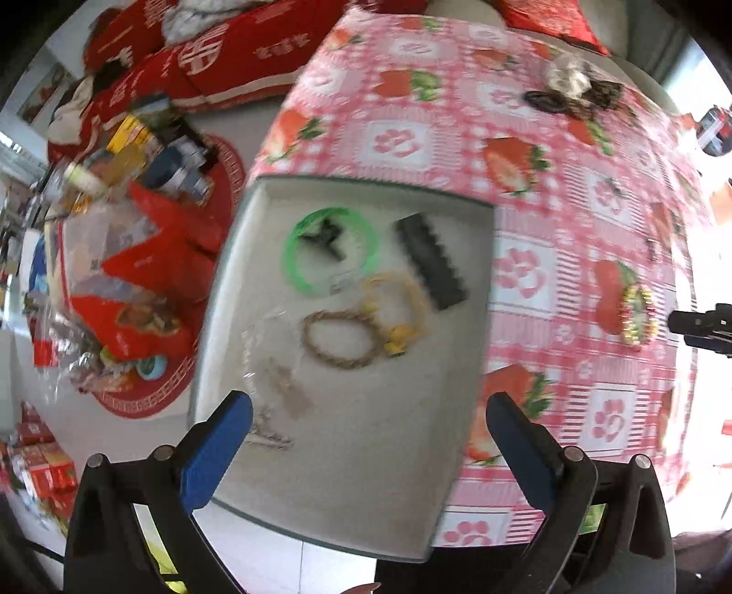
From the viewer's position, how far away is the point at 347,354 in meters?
0.215

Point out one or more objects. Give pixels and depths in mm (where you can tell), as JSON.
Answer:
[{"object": "braided tan cord bracelet", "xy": [320, 357]}, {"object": "green plastic bangle", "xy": [300, 270]}, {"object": "shallow grey rectangular tray", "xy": [481, 320]}, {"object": "black scalloped hair clip", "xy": [433, 263], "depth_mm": 217}]

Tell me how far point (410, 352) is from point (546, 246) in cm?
16.1

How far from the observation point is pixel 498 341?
21.1cm

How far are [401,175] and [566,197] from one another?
0.176m

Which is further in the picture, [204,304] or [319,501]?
[204,304]

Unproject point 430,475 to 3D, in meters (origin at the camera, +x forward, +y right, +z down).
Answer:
(0.193, 0.048, 0.130)

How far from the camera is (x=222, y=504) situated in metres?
0.177

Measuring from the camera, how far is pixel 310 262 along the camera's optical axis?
9.02 inches

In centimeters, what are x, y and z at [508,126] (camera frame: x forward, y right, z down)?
(24.5, 16.1, -21.5)

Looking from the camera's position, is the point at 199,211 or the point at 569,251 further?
the point at 199,211

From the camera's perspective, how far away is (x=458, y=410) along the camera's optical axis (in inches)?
7.84

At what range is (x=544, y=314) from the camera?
0.210 metres

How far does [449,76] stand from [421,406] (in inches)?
15.65

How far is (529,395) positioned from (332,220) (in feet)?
0.732

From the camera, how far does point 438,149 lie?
247 mm

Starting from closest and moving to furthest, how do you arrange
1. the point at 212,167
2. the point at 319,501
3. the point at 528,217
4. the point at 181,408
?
1. the point at 319,501
2. the point at 528,217
3. the point at 181,408
4. the point at 212,167

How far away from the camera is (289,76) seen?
798 mm
